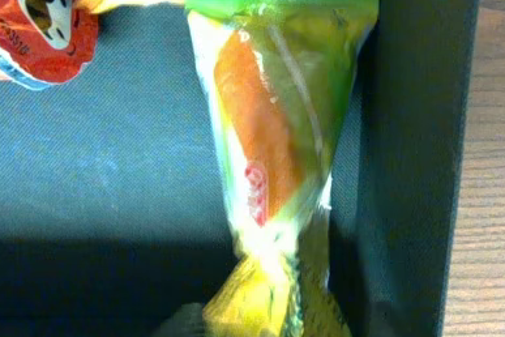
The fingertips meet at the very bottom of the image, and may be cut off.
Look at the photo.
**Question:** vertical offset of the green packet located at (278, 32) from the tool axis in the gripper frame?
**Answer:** 2.3 in up.

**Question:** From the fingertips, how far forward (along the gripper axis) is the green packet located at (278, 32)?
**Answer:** Around 2.2 in.

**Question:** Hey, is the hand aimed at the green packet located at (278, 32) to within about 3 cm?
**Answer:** No.

